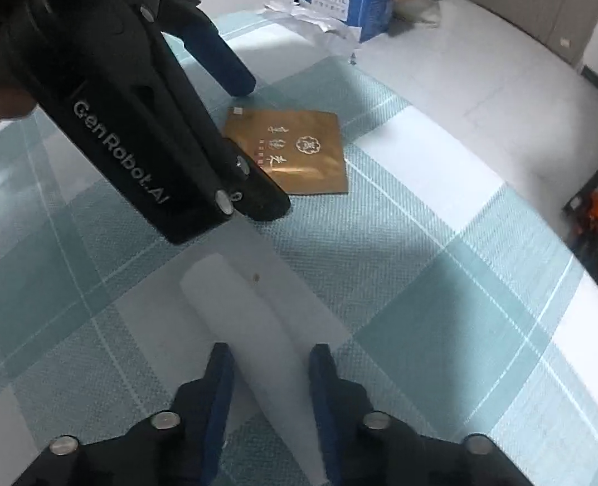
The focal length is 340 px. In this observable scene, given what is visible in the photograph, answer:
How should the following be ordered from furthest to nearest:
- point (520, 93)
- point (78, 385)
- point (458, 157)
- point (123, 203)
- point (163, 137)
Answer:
point (520, 93)
point (458, 157)
point (123, 203)
point (78, 385)
point (163, 137)

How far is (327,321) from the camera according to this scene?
0.127 m

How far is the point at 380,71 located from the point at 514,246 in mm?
960

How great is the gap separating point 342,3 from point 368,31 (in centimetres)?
13.9

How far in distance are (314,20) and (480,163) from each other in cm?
93.7

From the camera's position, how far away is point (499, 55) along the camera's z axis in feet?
3.762

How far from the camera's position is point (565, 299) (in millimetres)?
133

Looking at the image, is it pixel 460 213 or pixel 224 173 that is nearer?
pixel 224 173

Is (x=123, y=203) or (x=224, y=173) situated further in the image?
(x=123, y=203)

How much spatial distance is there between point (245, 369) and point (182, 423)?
1.76 inches

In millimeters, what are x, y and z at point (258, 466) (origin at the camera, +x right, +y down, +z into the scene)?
(-13, 77, 99)

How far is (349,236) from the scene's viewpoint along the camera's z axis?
0.145 metres

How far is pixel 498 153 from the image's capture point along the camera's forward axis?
79.1 cm

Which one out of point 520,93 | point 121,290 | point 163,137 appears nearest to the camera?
point 163,137

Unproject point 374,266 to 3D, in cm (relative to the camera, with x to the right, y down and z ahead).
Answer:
(3.1, 0.9, 13.9)

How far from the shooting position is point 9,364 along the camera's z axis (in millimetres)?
107

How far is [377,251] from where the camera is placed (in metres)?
0.142

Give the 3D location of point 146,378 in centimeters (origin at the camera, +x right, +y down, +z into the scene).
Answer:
(-5.7, 5.0, 11.2)

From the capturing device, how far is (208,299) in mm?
128

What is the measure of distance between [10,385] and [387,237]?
183mm

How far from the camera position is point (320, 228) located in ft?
0.482

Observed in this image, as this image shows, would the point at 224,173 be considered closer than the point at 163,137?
No

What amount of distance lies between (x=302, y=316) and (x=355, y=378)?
31 millimetres
